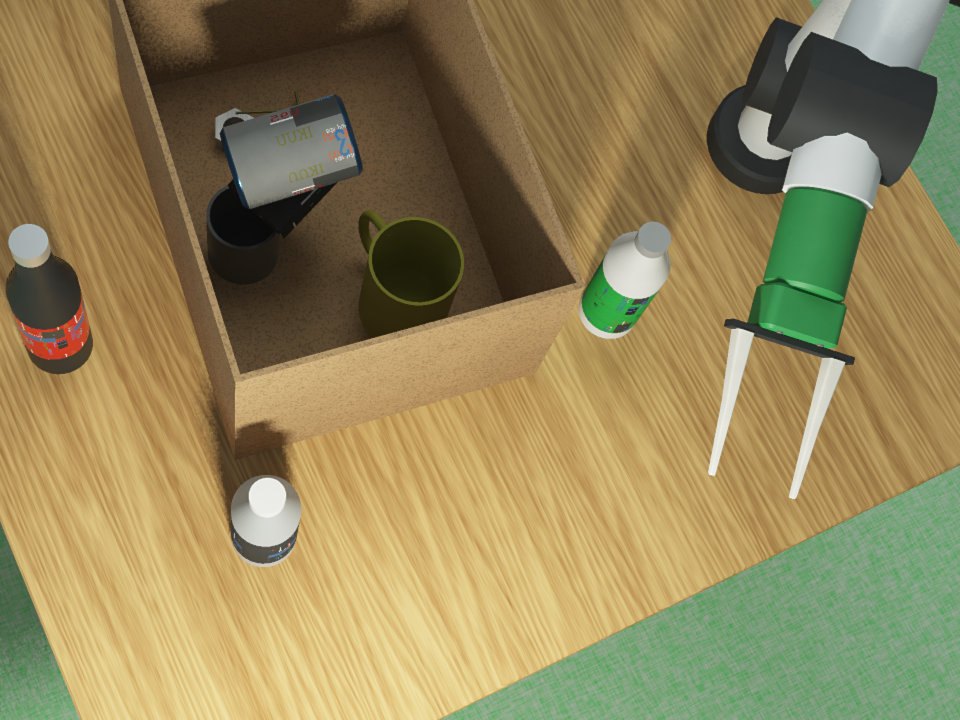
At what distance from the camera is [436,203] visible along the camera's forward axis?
148.7 centimetres

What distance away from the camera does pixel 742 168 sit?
152.1cm

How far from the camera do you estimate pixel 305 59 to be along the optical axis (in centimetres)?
152.0

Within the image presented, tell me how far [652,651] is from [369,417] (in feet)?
2.99

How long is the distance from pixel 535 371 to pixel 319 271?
9.09 inches

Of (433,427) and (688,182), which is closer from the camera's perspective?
(433,427)

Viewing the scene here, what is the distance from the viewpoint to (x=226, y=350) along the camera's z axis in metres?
1.17

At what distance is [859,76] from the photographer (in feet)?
3.53

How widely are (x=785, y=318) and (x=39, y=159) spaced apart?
760 mm

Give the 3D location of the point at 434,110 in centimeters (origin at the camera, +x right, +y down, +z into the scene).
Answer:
(-4.6, -25.4, 151.4)

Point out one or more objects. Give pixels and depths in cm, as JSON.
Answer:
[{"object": "bottle", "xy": [626, 281], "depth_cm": 135.1}, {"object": "can", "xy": [291, 151], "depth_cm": 127.0}]

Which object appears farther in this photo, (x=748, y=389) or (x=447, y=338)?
(x=748, y=389)

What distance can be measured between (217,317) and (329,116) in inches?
8.44

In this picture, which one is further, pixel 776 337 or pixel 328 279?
pixel 328 279

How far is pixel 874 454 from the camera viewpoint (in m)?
1.47

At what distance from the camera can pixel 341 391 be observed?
4.209 ft

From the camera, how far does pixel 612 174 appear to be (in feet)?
5.03

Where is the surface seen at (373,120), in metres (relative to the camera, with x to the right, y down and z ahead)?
(-0.108, -0.243, 1.508)
